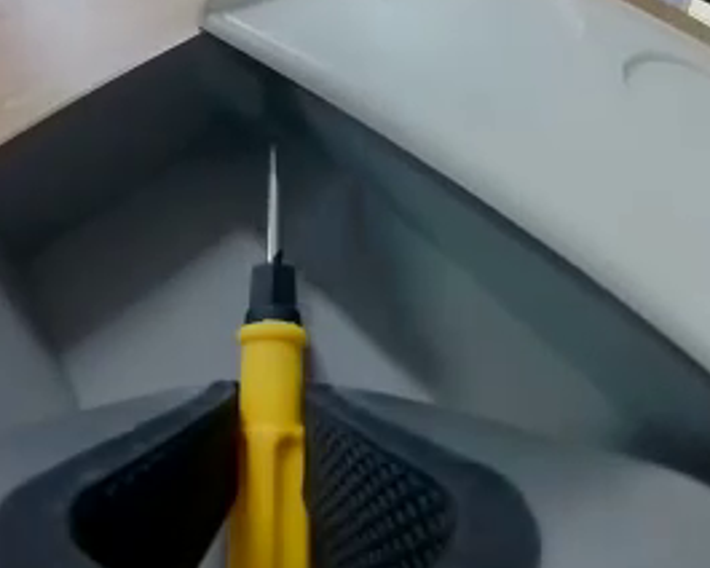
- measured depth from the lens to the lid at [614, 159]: 10.1 cm.
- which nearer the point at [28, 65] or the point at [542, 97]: The point at [542, 97].
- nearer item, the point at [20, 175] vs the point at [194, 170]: The point at [20, 175].
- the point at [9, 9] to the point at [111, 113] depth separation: 13.5 cm.
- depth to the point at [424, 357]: 14.0 cm.
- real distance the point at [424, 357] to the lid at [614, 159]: 8.3 cm.
